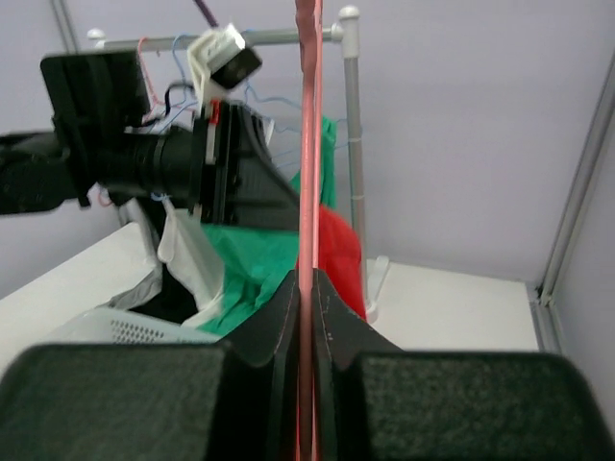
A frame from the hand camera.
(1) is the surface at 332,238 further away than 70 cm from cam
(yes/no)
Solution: no
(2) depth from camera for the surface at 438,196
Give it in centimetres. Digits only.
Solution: 82.7
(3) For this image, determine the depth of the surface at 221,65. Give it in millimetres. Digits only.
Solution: 295
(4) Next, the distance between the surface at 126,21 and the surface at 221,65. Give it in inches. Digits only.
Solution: 31.4
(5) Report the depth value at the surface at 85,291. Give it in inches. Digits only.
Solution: 33.6
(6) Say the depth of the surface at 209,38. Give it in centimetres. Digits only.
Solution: 29.3
